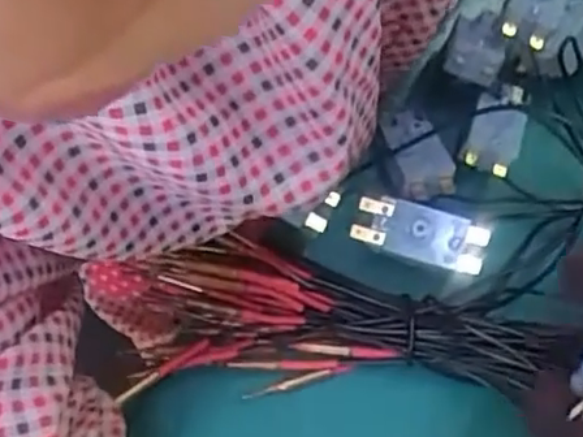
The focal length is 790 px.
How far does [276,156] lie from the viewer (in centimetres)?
31.0

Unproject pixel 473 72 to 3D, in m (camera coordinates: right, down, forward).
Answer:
(0.094, -0.076, 0.412)

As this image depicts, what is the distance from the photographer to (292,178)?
12.23 inches

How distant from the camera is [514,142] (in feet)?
1.364

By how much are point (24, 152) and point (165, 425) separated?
0.611ft

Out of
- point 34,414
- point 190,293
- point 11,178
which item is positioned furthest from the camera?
point 190,293

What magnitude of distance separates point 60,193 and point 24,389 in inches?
2.92

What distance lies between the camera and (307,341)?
0.391 metres

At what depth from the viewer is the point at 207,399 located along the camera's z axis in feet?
1.342

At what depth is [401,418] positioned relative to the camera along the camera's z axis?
416 millimetres

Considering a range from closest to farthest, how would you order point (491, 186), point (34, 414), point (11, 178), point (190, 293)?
point (11, 178)
point (34, 414)
point (190, 293)
point (491, 186)

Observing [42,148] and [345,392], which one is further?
[345,392]

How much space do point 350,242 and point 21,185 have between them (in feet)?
0.636

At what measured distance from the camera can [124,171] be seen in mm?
305

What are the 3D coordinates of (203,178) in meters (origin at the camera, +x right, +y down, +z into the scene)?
(-0.032, -0.014, 0.287)

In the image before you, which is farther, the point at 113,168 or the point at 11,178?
the point at 113,168

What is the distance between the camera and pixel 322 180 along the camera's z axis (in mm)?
312

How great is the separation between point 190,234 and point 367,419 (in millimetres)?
149

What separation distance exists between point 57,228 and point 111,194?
0.035 meters

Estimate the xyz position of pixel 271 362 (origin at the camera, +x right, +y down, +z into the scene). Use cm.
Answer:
(-1.0, 7.2, 39.7)

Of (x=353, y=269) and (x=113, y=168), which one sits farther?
(x=353, y=269)

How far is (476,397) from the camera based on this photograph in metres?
0.412

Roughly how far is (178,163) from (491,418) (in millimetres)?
228
